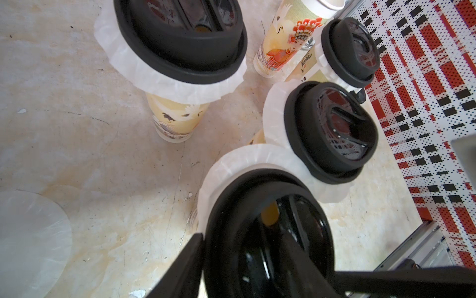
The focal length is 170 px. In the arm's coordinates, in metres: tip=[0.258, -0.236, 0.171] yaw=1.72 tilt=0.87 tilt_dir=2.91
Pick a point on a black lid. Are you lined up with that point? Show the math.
Black lid: pixel (267, 232)
Spot straight below the gripper: (240, 241)
Gap right in the image: about 0.009 m
Gap up in the image: about 0.006 m
Image right, in the arm's axes = (cos(yaw), sin(yaw)) = (cos(1.72), sin(1.72)) = (-0.149, 0.989)
Image up, in the arm's axes = (-sin(yaw), cos(yaw)) = (-0.989, -0.149)
Move = gap right * image right + gap up * image up = 0.009 * (-0.149, 0.989) + 0.006 * (-0.989, -0.149) = (-0.007, 0.008) m
Goal = tip + move = (0.258, -0.236) + (-0.007, 0.008) = (0.251, -0.228) m
Distance to move = sqrt((-0.007)^2 + 0.008^2) = 0.011 m
Lined up (within 0.02 m)? 0.011 < 0.02, so yes
